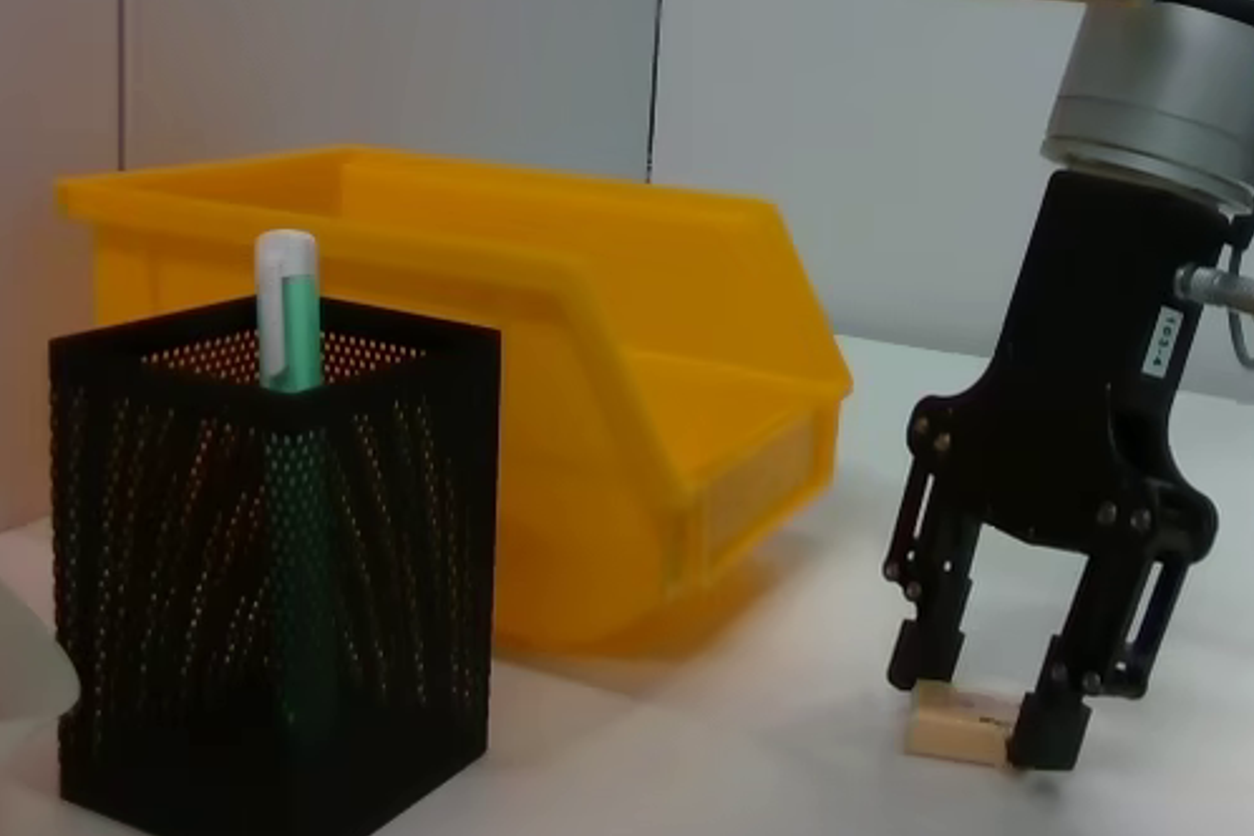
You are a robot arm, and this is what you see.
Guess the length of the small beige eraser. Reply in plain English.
Measured end to end, the small beige eraser is approximately 3 centimeters.

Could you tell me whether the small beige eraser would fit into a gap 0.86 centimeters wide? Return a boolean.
False

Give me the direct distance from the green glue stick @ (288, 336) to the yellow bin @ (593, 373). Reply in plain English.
The Euclidean distance from the green glue stick to the yellow bin measures 8 centimeters.

